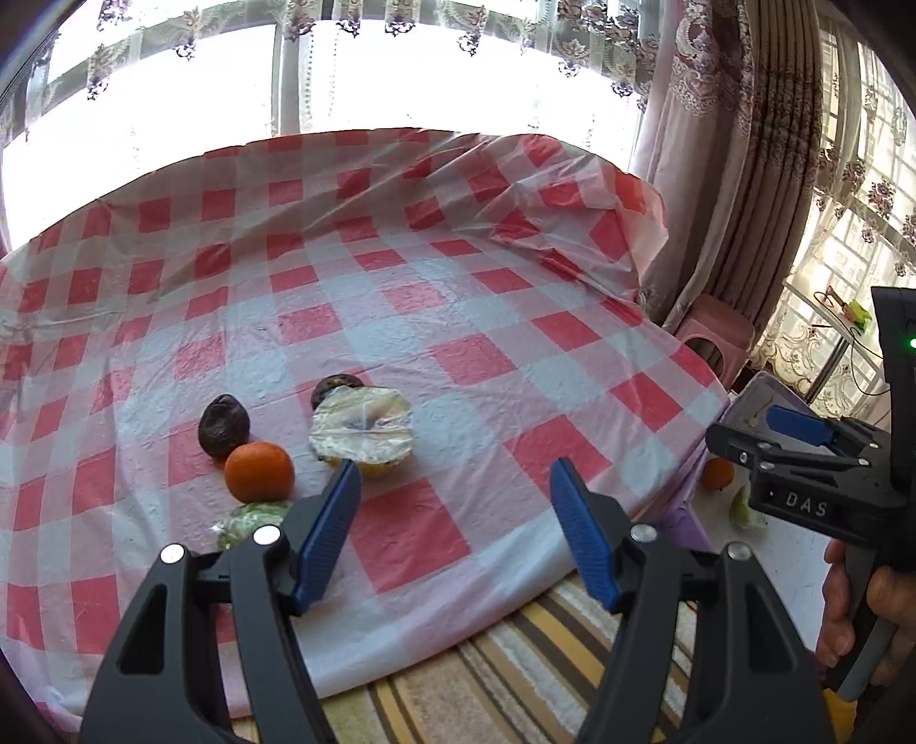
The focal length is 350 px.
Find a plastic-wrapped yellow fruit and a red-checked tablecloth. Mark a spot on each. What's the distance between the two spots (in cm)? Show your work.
Plastic-wrapped yellow fruit: pixel (362, 431), depth: about 18.9 cm
Red-checked tablecloth: pixel (458, 321), depth: about 33.0 cm
Gap in the image plane: about 9.9 cm
Depth gap = 33.0 - 18.9 = 14.1 cm
Total distance = sqrt(gap in the image plane^2 + depth gap^2) = sqrt(9.9^2 + 14.1^2) = 17.2 cm
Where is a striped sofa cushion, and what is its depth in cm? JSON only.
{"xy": [516, 659], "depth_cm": 12.5}
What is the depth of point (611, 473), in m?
0.214
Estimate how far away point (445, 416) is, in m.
0.241
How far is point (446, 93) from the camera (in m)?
0.557
